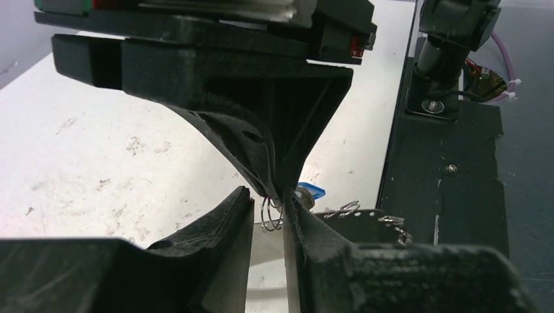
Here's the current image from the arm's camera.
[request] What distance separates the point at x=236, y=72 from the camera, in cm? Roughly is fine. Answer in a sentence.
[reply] The point at x=236, y=72 sits 6 cm from the camera.
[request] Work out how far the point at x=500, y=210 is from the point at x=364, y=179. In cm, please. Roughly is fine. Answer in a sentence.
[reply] Measured point to point, the point at x=500, y=210 and the point at x=364, y=179 are 15 cm apart.
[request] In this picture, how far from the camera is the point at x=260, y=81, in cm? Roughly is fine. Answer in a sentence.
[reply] Looking through the camera, the point at x=260, y=81 is about 8 cm away.
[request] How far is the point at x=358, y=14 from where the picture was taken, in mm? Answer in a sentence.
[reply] The point at x=358, y=14 has a depth from the camera of 96 mm.
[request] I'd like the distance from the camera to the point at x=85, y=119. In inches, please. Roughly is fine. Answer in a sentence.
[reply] The depth of the point at x=85, y=119 is 18 in.
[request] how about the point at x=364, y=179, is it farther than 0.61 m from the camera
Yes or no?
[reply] no
